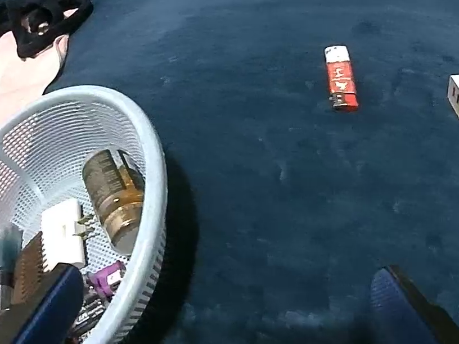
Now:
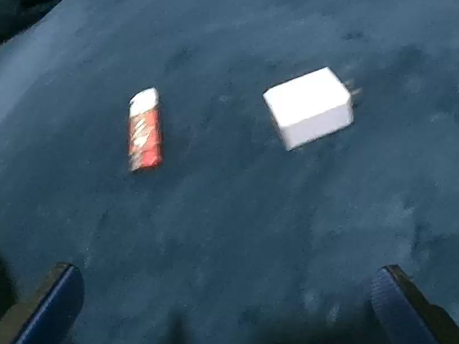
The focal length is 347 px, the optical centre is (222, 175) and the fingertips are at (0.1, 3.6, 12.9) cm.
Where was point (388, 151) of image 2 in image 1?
out of view
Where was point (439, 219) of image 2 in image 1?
out of view
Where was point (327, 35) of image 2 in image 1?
out of view
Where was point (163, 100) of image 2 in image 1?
[354, 58]
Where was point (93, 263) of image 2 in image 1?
[293, 178]
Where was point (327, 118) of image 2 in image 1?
out of view
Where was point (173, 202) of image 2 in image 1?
[372, 141]
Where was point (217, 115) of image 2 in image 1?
[404, 83]
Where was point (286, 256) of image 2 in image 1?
out of view
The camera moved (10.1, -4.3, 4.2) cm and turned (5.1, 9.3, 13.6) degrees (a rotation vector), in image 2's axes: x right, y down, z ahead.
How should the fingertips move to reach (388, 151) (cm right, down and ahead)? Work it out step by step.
In image 1: out of view, so can't triangulate
Depth ≈ 19.6 cm
Right of the camera ≈ 10.3 cm
Down from the camera ≈ -1.5 cm
Offset = (right, down, depth) − fingertips = (10.3, -1.5, 19.6) − (0.1, 3.6, 12.9) = (10.2, -5.1, 6.7) cm
If I closed now, would that point be between the fingertips? no
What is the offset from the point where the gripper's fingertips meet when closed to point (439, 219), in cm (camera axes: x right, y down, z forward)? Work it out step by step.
In image 1: out of view, so can't triangulate
Depth ≈ 16.3 cm
Right of the camera ≈ 12.0 cm
Down from the camera ≈ 2.4 cm
Offset = (right, down, depth) − fingertips = (12.0, 2.4, 16.3) − (0.1, 3.6, 12.9) = (11.9, -1.2, 3.4) cm
If I closed now, would that point be between the fingertips? no
